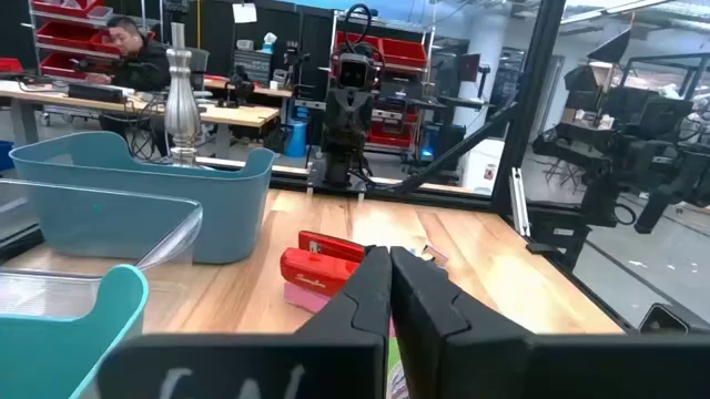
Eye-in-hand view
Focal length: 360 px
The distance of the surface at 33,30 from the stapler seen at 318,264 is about 6.08m.
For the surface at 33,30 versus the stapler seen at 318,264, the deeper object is the surface at 33,30.
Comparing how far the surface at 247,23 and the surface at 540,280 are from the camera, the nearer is the surface at 540,280.
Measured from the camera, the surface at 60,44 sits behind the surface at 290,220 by 3.81m.
